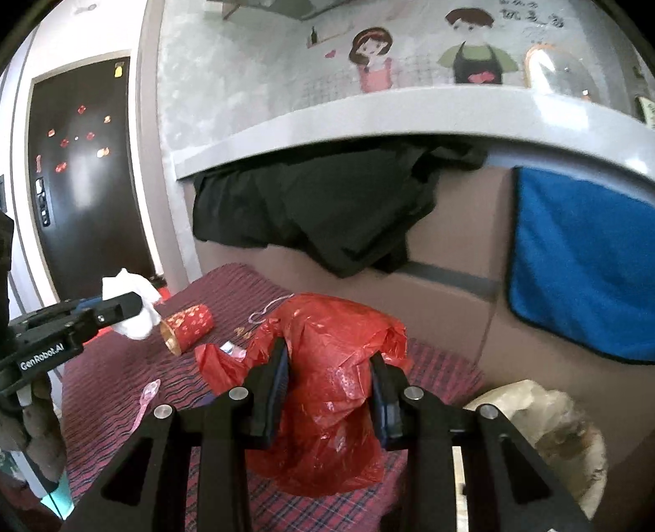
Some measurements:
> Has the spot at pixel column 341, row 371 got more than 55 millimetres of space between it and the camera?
Yes.
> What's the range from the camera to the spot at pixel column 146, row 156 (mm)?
657
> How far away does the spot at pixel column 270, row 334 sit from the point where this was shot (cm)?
12.6
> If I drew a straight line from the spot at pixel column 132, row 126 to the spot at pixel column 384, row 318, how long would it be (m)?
2.460
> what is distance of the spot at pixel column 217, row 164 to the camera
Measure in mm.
519
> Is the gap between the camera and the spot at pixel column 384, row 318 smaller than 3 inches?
No.
